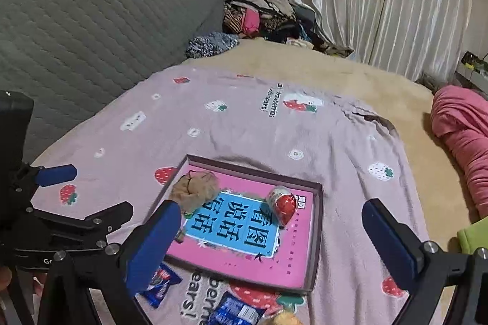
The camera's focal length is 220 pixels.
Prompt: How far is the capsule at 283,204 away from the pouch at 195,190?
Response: 6.5 in.

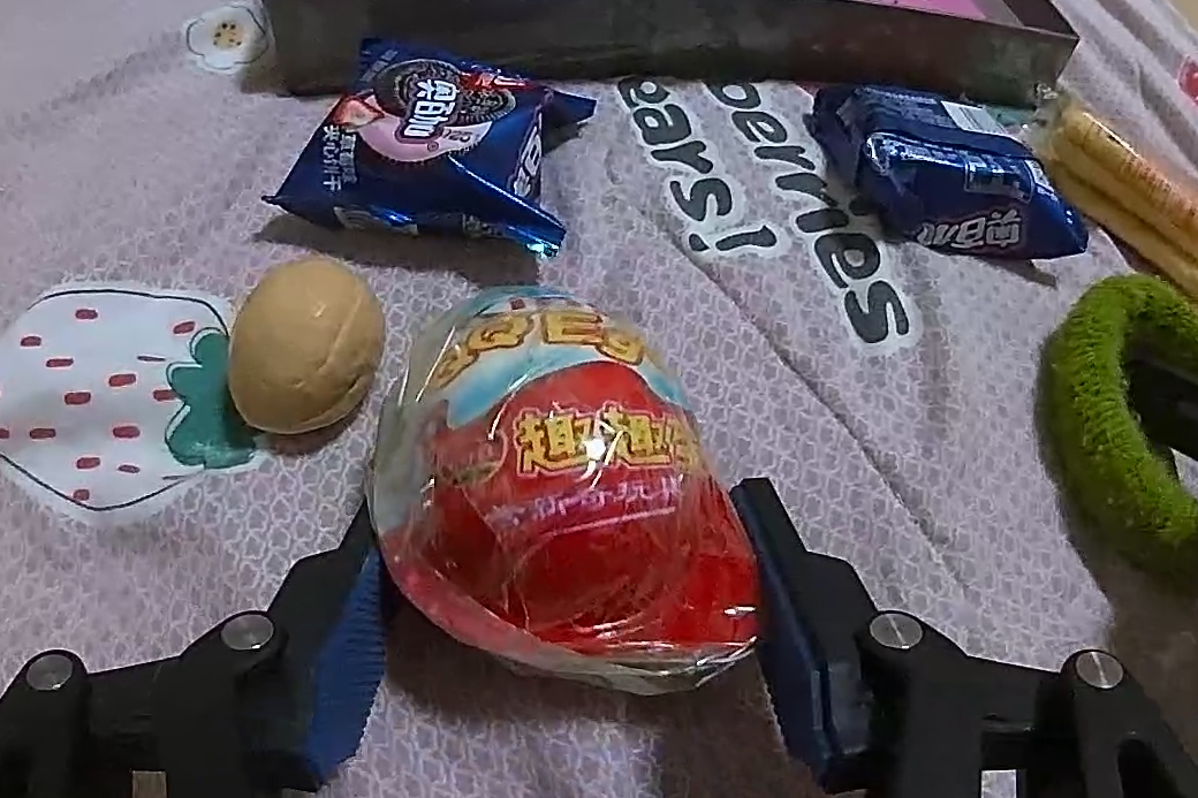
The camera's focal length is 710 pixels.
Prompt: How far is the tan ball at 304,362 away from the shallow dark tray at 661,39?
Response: 6.0 in.

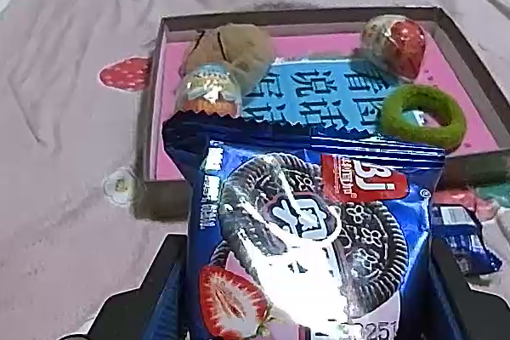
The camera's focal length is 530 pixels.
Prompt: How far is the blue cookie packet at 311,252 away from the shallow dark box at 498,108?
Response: 15.3 in.

